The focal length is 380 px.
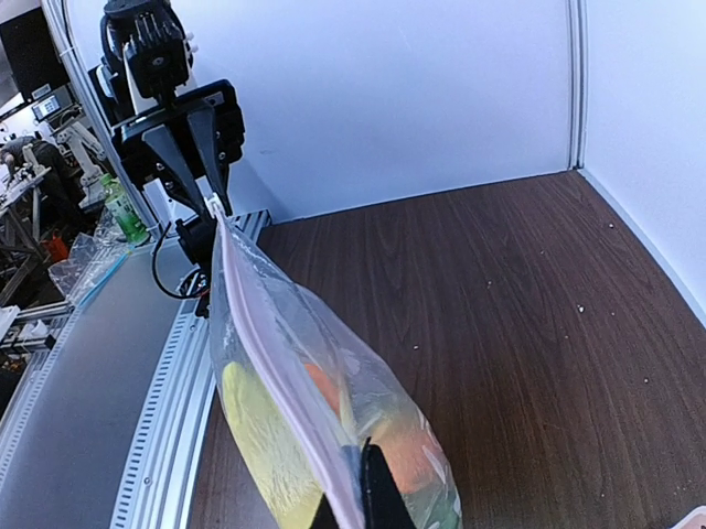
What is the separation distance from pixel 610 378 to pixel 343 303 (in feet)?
1.277

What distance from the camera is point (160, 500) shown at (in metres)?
0.361

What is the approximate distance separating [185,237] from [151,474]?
1.211 feet

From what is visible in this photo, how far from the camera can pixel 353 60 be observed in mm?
617

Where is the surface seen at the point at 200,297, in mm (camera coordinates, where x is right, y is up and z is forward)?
(-290, -64, 644)

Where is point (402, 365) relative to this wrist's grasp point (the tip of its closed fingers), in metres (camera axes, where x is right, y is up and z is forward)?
(0.053, -0.075, 0.365)

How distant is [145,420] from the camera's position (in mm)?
461

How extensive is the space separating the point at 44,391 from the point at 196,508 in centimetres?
48.0

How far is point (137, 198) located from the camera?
0.775m

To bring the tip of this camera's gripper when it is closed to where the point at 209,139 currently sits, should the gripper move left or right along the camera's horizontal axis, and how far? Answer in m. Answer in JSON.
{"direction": "left", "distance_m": 0.102}

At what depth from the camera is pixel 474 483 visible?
0.325 metres

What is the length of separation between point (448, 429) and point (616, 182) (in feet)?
1.881

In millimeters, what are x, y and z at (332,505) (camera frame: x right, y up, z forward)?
(-5, -48, 63)

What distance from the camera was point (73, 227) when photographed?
9.619ft

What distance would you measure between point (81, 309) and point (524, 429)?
92.9cm

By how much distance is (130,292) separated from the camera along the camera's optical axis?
0.723 meters

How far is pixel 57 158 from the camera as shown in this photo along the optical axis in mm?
2491

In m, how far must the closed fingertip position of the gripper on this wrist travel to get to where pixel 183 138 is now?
0.251

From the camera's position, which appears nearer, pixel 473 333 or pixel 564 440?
pixel 564 440

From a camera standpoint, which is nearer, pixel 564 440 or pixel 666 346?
pixel 564 440

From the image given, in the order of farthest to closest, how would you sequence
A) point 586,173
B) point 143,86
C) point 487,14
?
point 586,173
point 487,14
point 143,86

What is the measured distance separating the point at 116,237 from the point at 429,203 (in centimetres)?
87.7

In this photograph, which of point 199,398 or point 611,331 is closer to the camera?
point 611,331

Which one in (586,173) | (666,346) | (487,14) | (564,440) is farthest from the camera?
(586,173)

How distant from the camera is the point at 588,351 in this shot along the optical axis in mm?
400

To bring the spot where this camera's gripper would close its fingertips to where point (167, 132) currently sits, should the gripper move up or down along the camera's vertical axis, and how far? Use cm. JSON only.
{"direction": "up", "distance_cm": 14.3}

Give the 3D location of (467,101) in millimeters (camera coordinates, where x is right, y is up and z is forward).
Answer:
(213, 315, 669)
